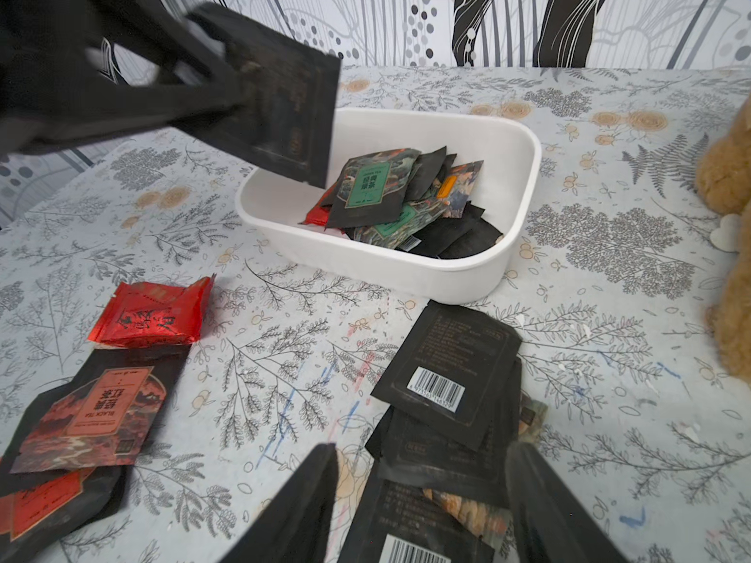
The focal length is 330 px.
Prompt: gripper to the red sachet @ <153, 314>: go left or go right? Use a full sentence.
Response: In the photo, the red sachet @ <153, 314> is found to the left of the gripper.

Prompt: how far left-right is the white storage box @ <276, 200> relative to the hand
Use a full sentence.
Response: Relative to the jaws, the side-to-side position of the white storage box @ <276, 200> is 0.144 m to the left.

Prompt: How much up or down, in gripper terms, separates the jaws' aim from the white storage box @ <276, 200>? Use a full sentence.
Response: The up/down move of the end effector in its own frame that lines it up with the white storage box @ <276, 200> is 0.007 m up.

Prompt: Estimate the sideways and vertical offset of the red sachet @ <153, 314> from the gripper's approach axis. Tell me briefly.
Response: You'd move 0.222 m to the left and 0.058 m down.

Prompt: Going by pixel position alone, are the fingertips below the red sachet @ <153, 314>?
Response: Yes.

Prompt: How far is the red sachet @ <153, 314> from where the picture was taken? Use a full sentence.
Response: Measured from the camera, the red sachet @ <153, 314> is 0.266 m away.

